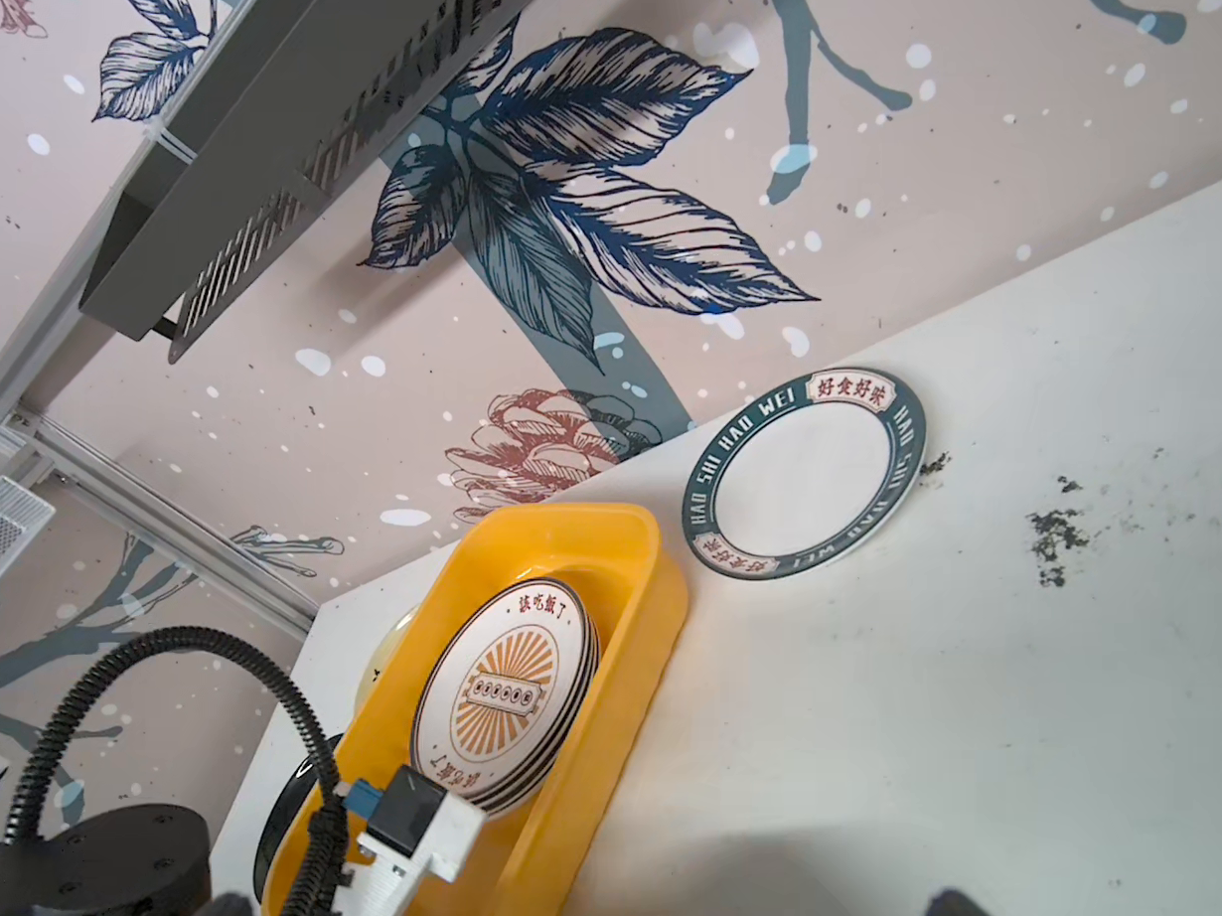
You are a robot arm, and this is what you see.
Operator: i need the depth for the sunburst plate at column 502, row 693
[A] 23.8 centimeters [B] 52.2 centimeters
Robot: [B]
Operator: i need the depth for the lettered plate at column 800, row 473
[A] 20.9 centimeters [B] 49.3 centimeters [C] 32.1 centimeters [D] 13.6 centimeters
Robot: [B]
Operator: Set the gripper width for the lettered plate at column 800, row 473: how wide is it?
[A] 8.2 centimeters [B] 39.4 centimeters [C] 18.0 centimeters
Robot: [C]
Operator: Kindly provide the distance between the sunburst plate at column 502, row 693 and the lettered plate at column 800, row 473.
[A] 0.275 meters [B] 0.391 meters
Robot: [A]
